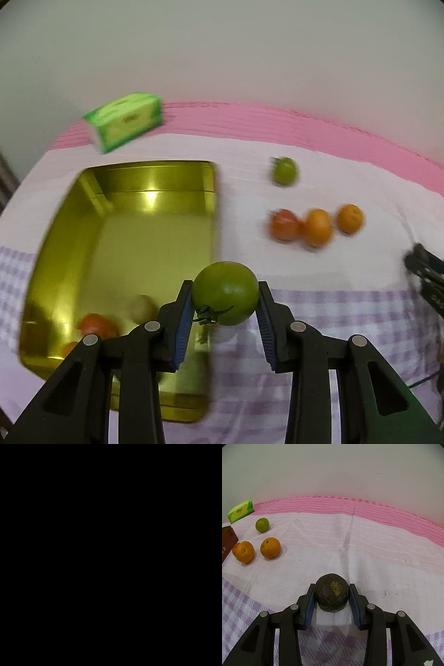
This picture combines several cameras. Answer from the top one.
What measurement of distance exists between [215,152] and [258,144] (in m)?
0.075

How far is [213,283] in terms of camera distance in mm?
101

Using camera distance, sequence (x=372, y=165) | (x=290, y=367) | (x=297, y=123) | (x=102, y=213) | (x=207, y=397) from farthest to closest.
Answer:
1. (x=297, y=123)
2. (x=372, y=165)
3. (x=102, y=213)
4. (x=207, y=397)
5. (x=290, y=367)

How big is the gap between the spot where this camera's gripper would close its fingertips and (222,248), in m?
0.081

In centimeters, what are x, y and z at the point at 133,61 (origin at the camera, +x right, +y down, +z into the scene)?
(-19.6, -35.9, 33.5)

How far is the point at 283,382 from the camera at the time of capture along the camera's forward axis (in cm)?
13.0

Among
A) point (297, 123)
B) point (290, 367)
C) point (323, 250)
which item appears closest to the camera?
point (290, 367)

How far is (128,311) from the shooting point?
0.165 meters

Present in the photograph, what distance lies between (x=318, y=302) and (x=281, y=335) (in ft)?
0.419

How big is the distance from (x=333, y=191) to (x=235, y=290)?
0.774 ft

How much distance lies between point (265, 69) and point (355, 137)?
24.3 centimetres

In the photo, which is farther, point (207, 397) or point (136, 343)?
point (207, 397)

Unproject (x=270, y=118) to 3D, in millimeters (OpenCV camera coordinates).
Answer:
(96, -210, 379)

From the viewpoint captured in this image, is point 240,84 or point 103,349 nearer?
point 103,349

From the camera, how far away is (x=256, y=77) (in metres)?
0.361

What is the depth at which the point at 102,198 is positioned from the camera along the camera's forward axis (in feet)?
0.796

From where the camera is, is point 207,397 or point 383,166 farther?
point 383,166

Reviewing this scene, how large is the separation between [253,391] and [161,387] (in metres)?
0.076

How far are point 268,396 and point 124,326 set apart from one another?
138 millimetres

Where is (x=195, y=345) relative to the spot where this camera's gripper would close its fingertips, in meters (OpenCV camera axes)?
(-0.023, 0.061, 0.023)

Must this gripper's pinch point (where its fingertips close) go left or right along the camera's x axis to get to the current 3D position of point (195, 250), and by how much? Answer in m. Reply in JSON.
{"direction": "left", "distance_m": 0.027}

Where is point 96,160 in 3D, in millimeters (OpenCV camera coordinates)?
(-211, -106, 299)

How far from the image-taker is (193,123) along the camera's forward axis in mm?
360

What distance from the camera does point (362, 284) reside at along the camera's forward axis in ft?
0.601

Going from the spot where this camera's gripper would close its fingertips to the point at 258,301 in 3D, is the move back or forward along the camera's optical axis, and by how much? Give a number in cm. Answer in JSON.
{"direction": "back", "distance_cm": 2.5}

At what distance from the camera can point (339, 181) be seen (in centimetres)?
27.8

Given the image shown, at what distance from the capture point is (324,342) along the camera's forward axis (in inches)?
2.40
